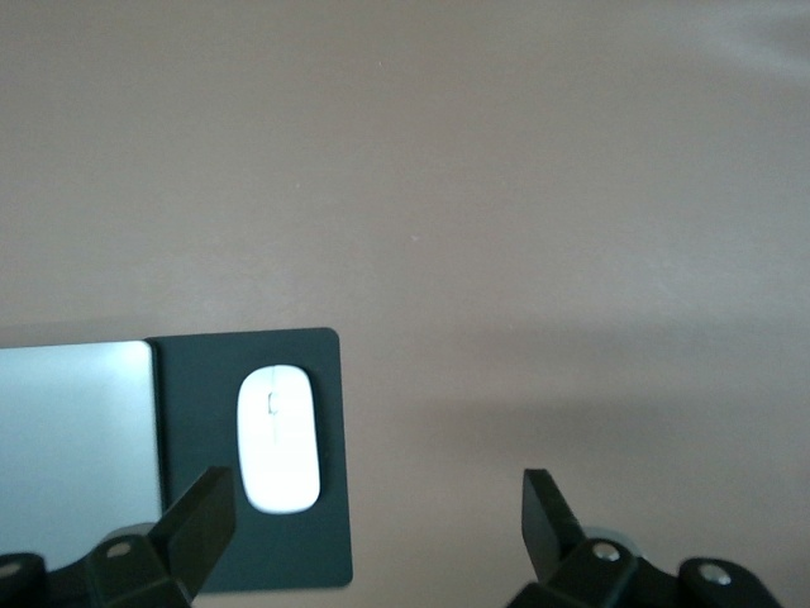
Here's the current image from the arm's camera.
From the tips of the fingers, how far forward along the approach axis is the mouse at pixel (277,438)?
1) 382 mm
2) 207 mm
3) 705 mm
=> 2
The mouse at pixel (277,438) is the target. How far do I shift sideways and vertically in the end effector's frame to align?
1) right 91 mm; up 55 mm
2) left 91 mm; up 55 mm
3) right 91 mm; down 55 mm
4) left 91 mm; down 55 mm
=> 4
